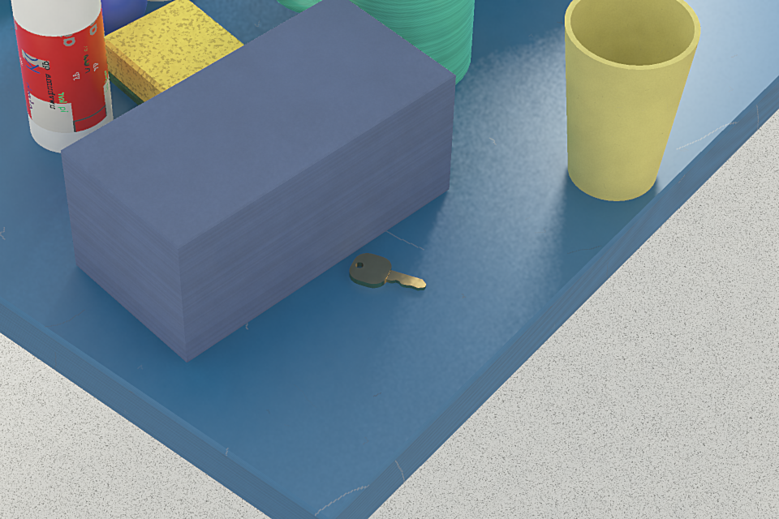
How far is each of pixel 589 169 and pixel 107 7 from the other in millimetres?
282

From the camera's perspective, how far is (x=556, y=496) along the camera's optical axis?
77.40 inches

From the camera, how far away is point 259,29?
1.146m

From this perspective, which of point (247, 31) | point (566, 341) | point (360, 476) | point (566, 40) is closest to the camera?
point (360, 476)

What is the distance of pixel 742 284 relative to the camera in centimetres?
216.6

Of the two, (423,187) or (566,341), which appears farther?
(566,341)

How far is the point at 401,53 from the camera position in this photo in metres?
1.011

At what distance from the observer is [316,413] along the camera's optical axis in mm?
954

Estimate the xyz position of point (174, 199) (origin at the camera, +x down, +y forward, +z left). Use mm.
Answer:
(-28, 937, 100)

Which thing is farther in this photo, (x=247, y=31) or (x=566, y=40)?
(x=247, y=31)

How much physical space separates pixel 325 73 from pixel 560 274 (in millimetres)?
156

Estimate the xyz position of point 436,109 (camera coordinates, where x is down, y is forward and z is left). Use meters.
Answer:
(-0.075, 1.006, -0.023)

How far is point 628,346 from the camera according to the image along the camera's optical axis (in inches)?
82.73

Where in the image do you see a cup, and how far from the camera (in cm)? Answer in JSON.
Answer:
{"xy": [622, 96], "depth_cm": 99.3}

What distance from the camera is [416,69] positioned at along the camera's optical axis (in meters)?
1.003

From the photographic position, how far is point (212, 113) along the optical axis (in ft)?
3.207

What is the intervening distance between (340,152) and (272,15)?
0.213 metres

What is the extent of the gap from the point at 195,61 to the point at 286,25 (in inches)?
3.14
